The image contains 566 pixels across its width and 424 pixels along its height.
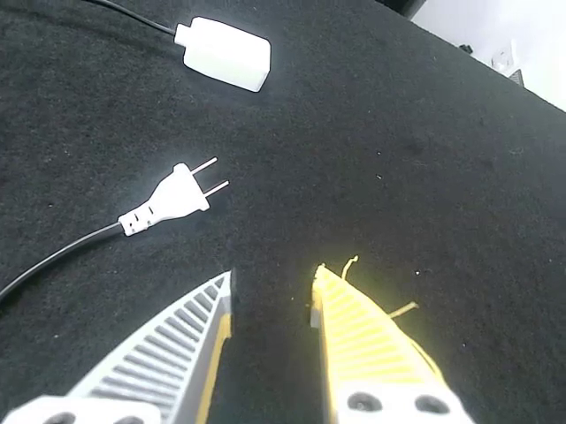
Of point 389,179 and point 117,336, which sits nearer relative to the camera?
point 117,336

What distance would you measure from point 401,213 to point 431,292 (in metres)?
0.050

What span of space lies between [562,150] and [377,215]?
23.3cm

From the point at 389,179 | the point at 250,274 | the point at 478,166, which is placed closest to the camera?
the point at 250,274

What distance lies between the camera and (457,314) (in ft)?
0.754

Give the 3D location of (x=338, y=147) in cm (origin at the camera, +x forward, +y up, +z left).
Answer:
(25.6, 3.8, -4.2)

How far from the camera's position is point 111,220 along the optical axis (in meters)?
0.179

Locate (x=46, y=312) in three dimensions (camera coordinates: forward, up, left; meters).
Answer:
(0.153, -0.040, 0.086)

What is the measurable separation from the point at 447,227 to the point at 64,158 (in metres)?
0.224

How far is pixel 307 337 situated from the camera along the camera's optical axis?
189 mm

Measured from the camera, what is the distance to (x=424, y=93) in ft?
1.050

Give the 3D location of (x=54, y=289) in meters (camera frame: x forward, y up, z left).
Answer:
(0.158, -0.032, 0.085)

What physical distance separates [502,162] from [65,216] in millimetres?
307

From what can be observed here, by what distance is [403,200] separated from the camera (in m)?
0.256

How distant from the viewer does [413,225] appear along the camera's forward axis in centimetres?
24.9

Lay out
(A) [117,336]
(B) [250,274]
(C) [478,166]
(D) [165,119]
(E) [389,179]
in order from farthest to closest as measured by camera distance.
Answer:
(C) [478,166] → (E) [389,179] → (D) [165,119] → (B) [250,274] → (A) [117,336]

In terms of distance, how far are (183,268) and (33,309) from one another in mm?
59

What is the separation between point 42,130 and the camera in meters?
0.188

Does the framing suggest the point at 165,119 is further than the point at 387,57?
No

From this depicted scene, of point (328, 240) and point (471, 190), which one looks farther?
point (471, 190)

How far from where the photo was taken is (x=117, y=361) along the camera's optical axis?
0.085 m

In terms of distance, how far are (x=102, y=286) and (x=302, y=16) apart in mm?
246

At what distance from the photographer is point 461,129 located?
31.6cm
